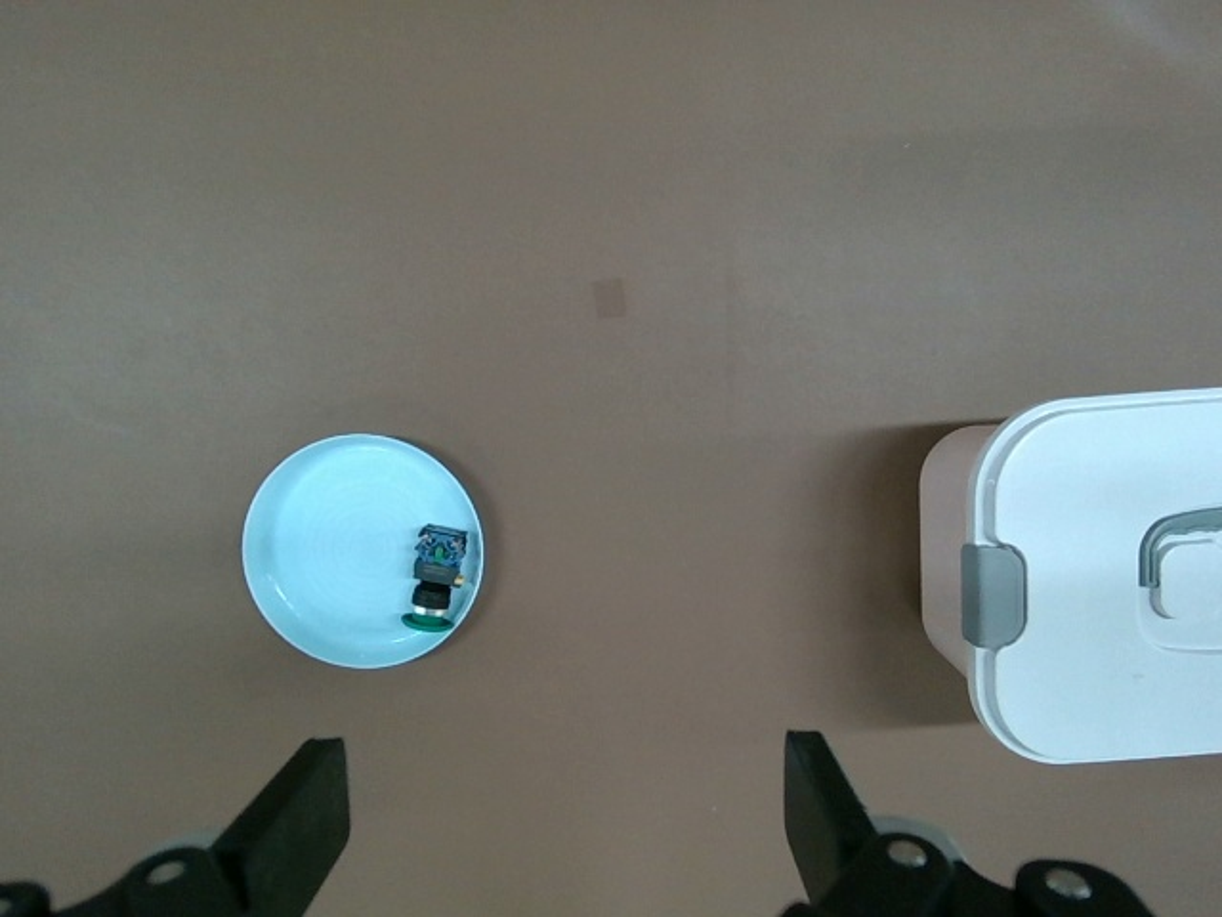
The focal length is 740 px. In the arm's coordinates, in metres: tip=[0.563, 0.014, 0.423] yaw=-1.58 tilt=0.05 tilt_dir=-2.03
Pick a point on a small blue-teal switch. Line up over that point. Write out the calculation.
Small blue-teal switch: at (442, 568)
Spot straight below the gripper: (582, 487)
Error right in the picture: about -0.109 m
Error up in the picture: about -0.054 m
Picture right, in the arm's axes = (cos(yaw), sin(yaw)) = (cos(-1.58), sin(-1.58)) = (-0.009, -1.000)
Picture up, in the arm's axes = (-sin(yaw), cos(yaw)) = (1.000, -0.009)
Move = error right * picture right + error up * picture up = -0.109 * (-0.009, -1.000) + (-0.054) * (1.000, -0.009) = (-0.053, 0.109) m
New position = tip + move = (0.563, 0.014) + (-0.053, 0.109) = (0.510, 0.123) m
Length of the move = sqrt((-0.053)^2 + 0.109^2) = 0.121 m
Lined up before moving (within 0.02 m)? 0.121 >= 0.02, so no
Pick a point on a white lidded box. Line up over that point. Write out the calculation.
White lidded box: at (1108, 572)
Spot straight below the gripper: (582, 487)
Error right in the picture: about 0.331 m
Error up in the picture: about -0.044 m
Picture right, in the arm's axes = (cos(yaw), sin(yaw)) = (cos(-1.58), sin(-1.58)) = (-0.009, -1.000)
Picture up, in the arm's axes = (-sin(yaw), cos(yaw)) = (1.000, -0.009)
Move = error right * picture right + error up * picture up = 0.331 * (-0.009, -1.000) + (-0.044) * (1.000, -0.009) = (-0.047, -0.331) m
New position = tip + move = (0.563, 0.014) + (-0.047, -0.331) = (0.516, -0.317) m
Length of the move = sqrt((-0.047)^2 + (-0.331)^2) = 0.334 m
Lined up before moving (within 0.02 m)? 0.334 >= 0.02, so no
